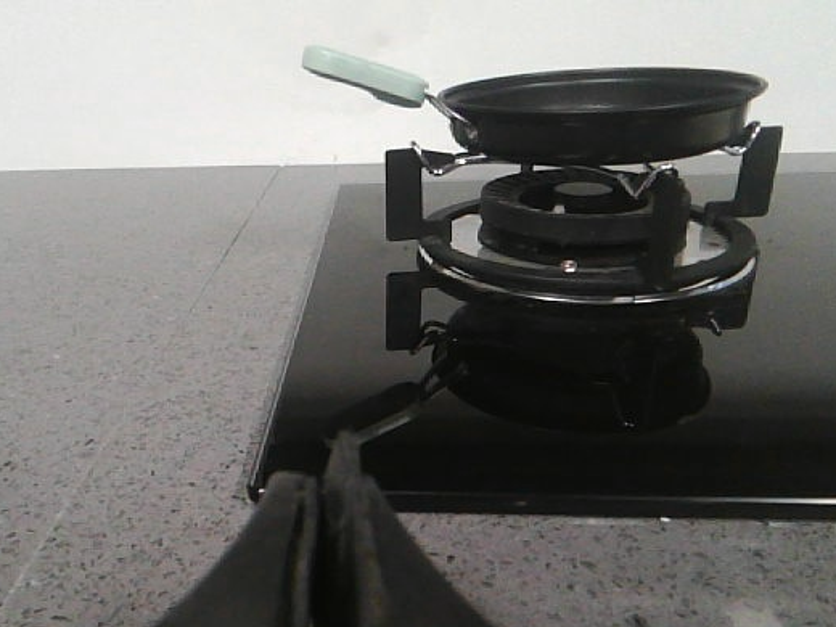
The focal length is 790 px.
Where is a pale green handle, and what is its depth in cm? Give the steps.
Pixel: (388, 84)
Endpoints: (302, 57), (425, 95)
Apparent size = √((425 - 302)² + (95 - 57)²) = 129 px
Actual size ≈ 6.3 cm
Depth = focal length × actual size / apparent size = 790 × 6.3 / 129 = 38.6 cm
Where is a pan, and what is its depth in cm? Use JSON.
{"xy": [663, 124], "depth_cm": 35.5}
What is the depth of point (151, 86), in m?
0.691
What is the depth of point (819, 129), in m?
0.670
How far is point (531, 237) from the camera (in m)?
0.406
